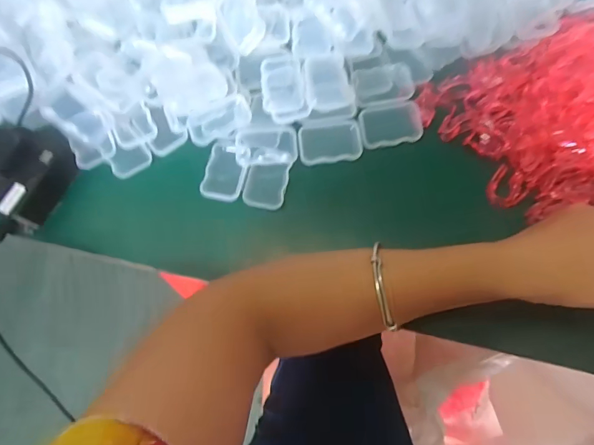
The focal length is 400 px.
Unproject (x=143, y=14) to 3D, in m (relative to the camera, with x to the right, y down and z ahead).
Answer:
(-0.146, -0.198, 0.388)

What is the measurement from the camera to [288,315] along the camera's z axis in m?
0.273

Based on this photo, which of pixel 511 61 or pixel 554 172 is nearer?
pixel 554 172

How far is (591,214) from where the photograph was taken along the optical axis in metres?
0.268

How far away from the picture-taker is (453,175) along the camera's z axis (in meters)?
0.532

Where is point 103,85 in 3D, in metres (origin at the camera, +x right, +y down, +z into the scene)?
(-0.175, -0.125, 0.372)

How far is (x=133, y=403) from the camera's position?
8.75 inches

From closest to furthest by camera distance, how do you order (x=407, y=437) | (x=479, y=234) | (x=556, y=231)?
1. (x=556, y=231)
2. (x=407, y=437)
3. (x=479, y=234)

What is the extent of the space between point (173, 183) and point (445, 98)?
0.937 feet

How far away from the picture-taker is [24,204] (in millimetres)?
348

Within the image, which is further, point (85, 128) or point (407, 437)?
point (407, 437)

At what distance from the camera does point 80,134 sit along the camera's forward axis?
35.1cm

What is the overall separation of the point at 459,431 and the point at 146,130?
0.864m

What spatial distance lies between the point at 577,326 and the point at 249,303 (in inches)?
10.33

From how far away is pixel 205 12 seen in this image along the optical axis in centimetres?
39.5

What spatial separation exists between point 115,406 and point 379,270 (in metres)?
0.177

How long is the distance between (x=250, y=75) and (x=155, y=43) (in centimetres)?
8.8

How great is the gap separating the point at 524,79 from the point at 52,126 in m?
0.428

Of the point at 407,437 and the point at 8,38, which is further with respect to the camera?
the point at 407,437

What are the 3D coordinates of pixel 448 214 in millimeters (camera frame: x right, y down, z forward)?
(208, -11, 548)

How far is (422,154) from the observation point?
537 millimetres

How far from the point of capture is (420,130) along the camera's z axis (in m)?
0.368

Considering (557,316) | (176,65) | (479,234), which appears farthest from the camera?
(479,234)
